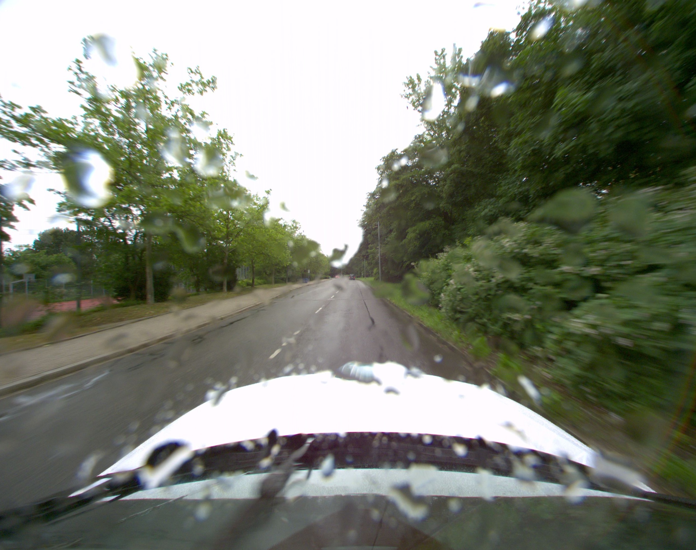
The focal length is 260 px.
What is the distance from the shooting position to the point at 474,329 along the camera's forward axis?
211 inches

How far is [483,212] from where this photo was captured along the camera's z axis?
1235 cm

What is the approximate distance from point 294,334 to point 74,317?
10892mm

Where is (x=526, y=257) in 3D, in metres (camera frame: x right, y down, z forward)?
(3.04, -0.28, 4.56)

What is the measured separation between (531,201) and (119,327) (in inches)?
633

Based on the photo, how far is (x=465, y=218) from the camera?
17435 mm

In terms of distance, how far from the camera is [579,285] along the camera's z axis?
11.9 ft

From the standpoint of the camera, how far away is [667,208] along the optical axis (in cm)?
314

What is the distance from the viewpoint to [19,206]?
1278 centimetres

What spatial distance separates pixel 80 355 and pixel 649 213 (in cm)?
996

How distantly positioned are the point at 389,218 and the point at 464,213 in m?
9.85

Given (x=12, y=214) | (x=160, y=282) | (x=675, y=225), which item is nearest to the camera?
(x=675, y=225)

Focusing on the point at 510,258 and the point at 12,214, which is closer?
the point at 510,258

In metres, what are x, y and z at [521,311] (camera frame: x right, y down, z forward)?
(2.54, 0.56, 3.93)

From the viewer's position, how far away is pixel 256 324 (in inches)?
333

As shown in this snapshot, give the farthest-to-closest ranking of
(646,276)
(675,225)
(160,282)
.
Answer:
1. (160,282)
2. (675,225)
3. (646,276)

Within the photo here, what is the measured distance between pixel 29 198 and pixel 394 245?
25.1 m

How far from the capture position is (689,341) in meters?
2.15

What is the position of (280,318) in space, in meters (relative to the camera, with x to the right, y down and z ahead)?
(-2.62, 1.60, 9.39)

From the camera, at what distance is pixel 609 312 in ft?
8.31

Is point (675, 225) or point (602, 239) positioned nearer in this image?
point (675, 225)

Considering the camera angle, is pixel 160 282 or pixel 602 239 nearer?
pixel 602 239

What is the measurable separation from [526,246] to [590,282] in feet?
3.04
